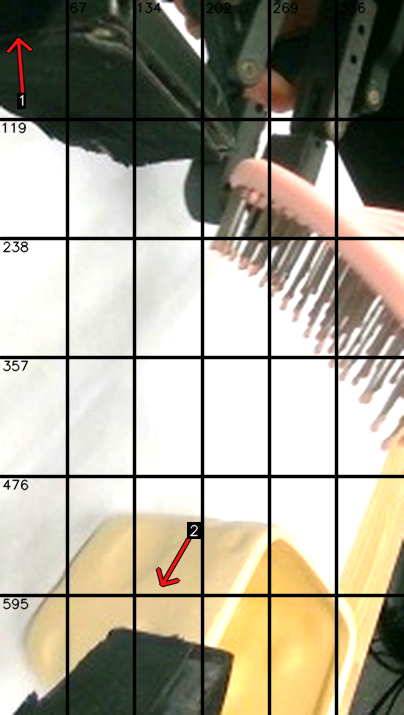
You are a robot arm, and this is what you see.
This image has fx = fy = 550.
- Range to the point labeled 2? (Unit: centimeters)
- 21.1 centimeters
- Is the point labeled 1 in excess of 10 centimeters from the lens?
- no
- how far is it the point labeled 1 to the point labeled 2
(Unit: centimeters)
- 19.3 centimeters
